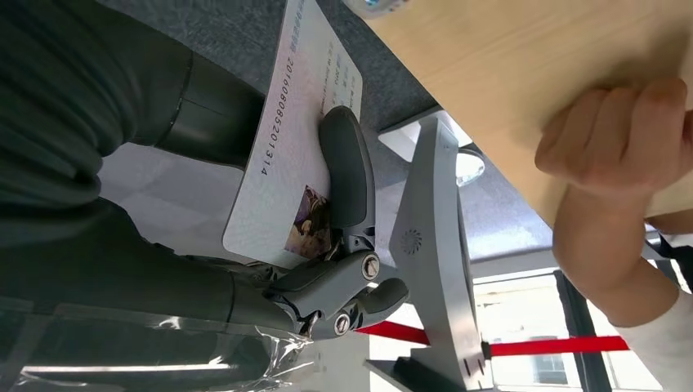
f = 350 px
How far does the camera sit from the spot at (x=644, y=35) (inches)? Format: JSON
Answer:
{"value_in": 8.4}
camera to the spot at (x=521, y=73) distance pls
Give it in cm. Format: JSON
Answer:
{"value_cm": 24.2}
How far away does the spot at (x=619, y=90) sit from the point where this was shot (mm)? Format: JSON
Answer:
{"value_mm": 239}
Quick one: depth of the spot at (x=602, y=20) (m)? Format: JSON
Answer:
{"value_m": 0.204}
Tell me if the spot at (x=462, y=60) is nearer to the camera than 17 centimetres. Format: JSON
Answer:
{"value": false}
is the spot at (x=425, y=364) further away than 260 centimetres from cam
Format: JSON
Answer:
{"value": false}
